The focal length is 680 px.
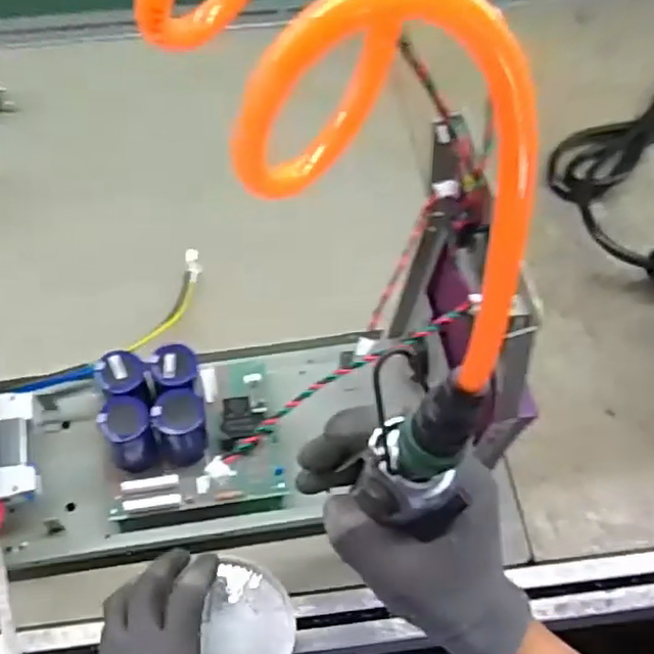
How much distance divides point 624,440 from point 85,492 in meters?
0.422

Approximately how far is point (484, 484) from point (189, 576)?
7.63 inches

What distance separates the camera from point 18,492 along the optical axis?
16.83 inches

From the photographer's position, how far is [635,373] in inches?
23.16

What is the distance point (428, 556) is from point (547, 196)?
438mm

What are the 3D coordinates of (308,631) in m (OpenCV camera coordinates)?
(-0.013, 0.217, 0.454)

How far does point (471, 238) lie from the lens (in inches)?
14.48

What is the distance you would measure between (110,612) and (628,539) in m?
0.382

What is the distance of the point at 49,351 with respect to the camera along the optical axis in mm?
577

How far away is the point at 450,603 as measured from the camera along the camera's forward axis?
0.319 metres

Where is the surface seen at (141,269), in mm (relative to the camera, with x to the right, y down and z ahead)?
(-169, -47, 621)

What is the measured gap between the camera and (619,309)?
0.619 m

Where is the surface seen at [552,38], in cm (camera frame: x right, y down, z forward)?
(22.8, -28.7, 81.8)

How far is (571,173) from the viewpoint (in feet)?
2.295

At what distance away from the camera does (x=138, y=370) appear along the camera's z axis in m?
0.461

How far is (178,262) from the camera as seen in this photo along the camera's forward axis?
0.630m
